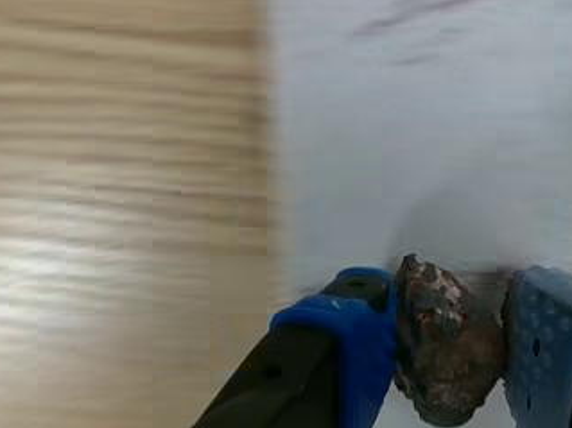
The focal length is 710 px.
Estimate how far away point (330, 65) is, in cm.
11.2
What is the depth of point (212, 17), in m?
0.115
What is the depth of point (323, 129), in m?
0.117
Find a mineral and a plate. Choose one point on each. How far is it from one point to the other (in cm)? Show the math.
Mineral: at (442, 350), depth: about 13.1 cm
Plate: at (481, 124), depth: about 11.3 cm
Difference in the image plane: about 3.8 cm
Depth difference = 13.1 - 11.3 = 1.8 cm
Distance = sqrt(difference in the image plane^2 + depth difference^2) = sqrt(3.8^2 + 1.8^2) = 4.2 cm
